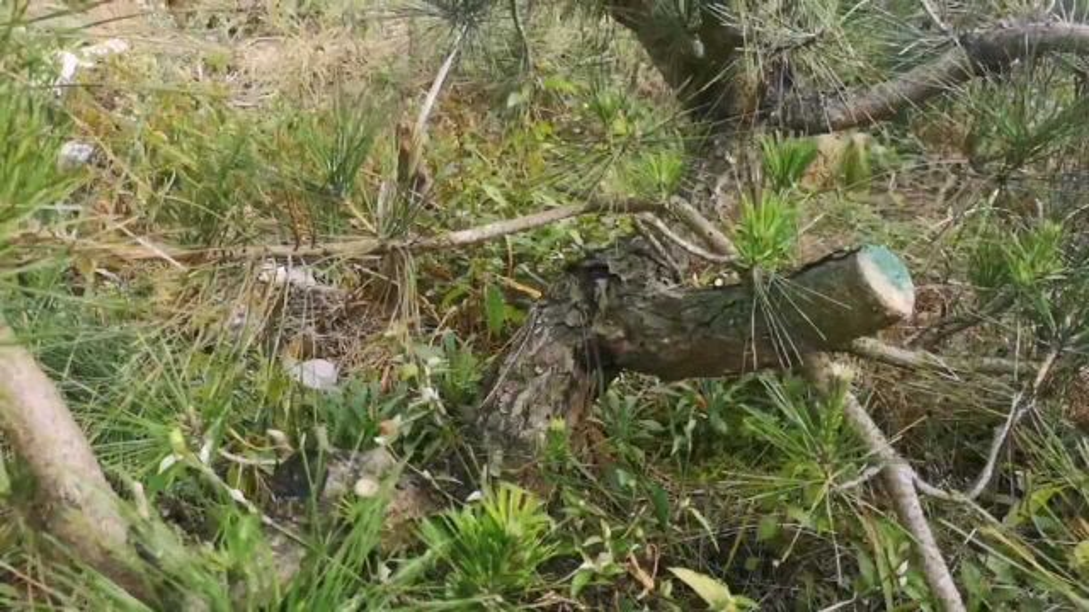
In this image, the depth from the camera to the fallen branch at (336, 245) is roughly 218cm.
